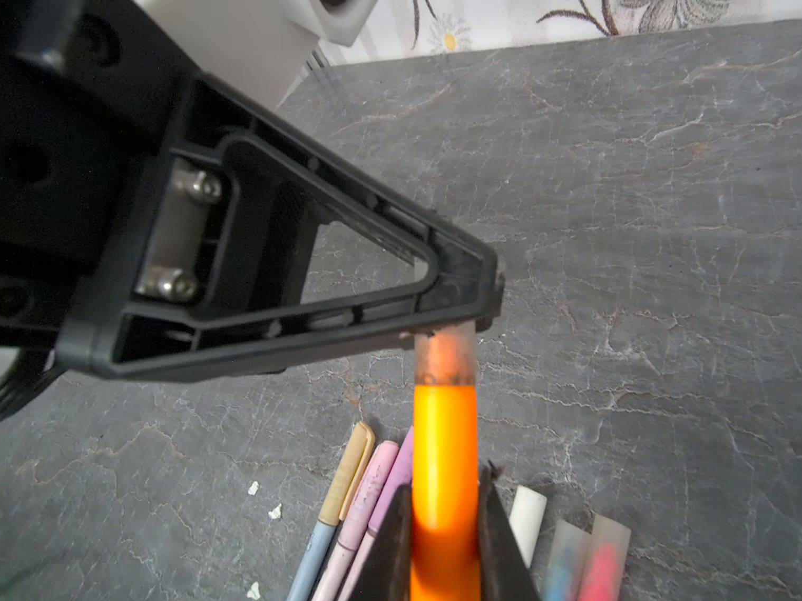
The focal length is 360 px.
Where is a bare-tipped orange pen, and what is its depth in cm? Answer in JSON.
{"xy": [446, 466], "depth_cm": 8.5}
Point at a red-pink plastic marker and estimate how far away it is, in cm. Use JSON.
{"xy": [611, 536], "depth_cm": 16.3}
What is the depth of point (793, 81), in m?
0.26
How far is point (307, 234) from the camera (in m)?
0.11
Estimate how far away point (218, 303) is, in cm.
8.3
